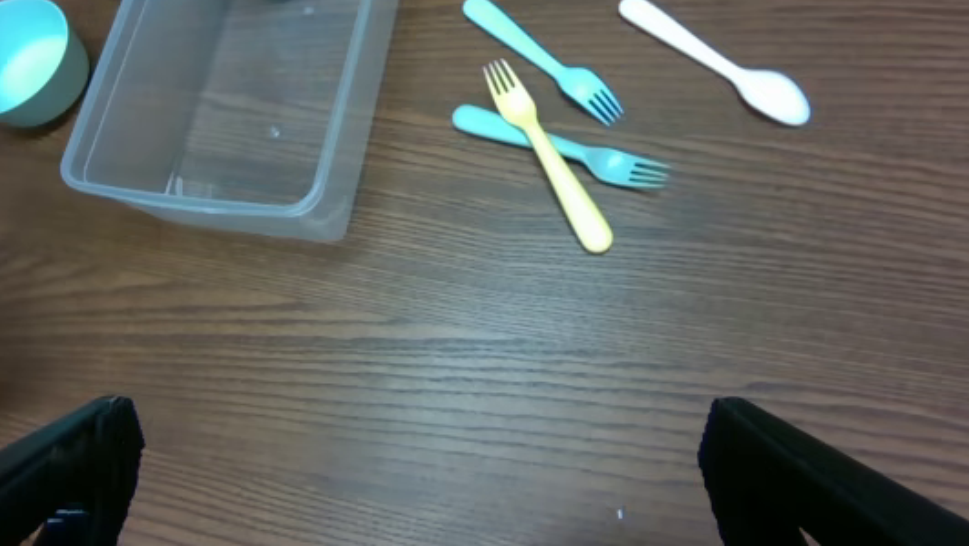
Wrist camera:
Query: If I tell you to grab whichever is farther left in the image, which do you take, the teal utensil at (575,79) or the white spoon at (771,92)?
Result: The teal utensil
Query: If only the left half of the picture were kept, would the white spoon at (771,92) be cropped out?
Result: Yes
